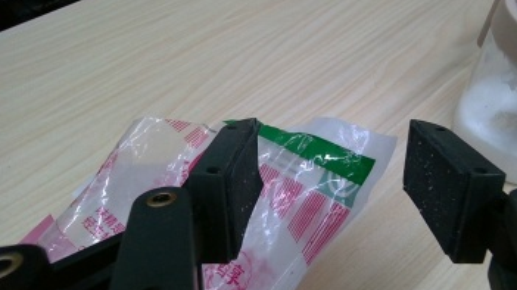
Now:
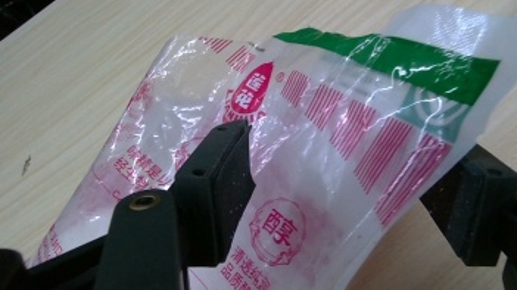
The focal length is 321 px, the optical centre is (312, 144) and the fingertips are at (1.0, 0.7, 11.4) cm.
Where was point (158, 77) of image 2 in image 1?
[127, 148]
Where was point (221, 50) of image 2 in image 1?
[181, 130]
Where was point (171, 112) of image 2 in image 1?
[136, 178]
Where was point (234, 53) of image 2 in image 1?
[191, 132]
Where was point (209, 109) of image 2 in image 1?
[169, 177]
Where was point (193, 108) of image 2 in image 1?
[155, 176]
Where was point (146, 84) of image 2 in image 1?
[116, 154]
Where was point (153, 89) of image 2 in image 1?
[122, 158]
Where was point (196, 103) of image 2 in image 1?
[158, 172]
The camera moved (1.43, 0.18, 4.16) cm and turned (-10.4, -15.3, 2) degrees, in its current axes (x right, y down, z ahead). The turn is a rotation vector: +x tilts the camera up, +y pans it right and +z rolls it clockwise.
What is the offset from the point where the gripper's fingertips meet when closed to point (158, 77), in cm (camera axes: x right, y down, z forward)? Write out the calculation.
Same point in image 1: (127, 148)
Lens distortion: small
Without the rotation = (127, 148) rotated by (10.4, 15.3, -2) degrees = (226, 96)
Shift in x = 226 - 158 = 68 px
Pixels from centre = 226 - 312 = -86 px
Depth = (focal length × move right - pixels from centre × move ahead) / shift = (321 × 1.43 - (-86) × 4.16) / 68 = (459.03 - (-357.76)) / 68 = 816.79 / 68 = 12.0 cm
Right of the camera = (x - centre x) × depth / focal length = (158 - 312) × 12.0 / 321 = -5.8 cm
Down from the camera = (y - centre y) × depth / focal length = (77 - 144) × 12.0 / 321 = -2.5 cm
From the fingertips = (right, down, depth) - fingertips = (-5.8, -2.5, 12.0) - (1.0, 0.7, 11.4) = (-6.8, -3.2, 0.6) cm
Between the fingers? no
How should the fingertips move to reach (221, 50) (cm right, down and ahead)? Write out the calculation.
Same point in image 1: (181, 130)
Lens distortion: small
Without the rotation = (181, 130) rotated by (10.4, 15.3, -2) degrees = (270, 76)
Shift in x = 270 - 221 = 49 px
Pixels from centre = 270 - 312 = -42 px
Depth = (focal length × move right - pixels from centre × move ahead) / shift = (321 × 1.43 - (-42) × 4.16) / 49 = (459.03 - (-174.72)) / 49 = 633.75 / 49 = 12.9 cm
Right of the camera = (x - centre x) × depth / focal length = (221 - 312) × 12.9 / 321 = -3.7 cm
Down from the camera = (y - centre y) × depth / focal length = (50 - 144) × 12.9 / 321 = -3.8 cm
From the fingertips = (right, down, depth) - fingertips = (-3.7, -3.8, 12.9) - (1.0, 0.7, 11.4) = (-4.7, -4.5, 1.5) cm
Between the fingers? no
